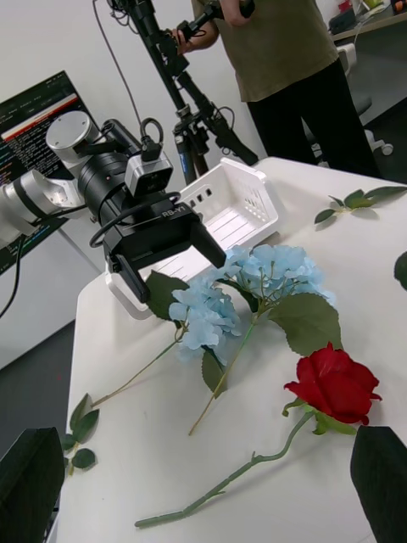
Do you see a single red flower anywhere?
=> Yes
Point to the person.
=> [280, 52]
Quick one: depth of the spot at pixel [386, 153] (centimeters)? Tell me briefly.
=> It's about 206.7 centimeters away.
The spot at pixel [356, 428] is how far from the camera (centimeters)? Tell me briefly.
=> It's 33.0 centimeters away.
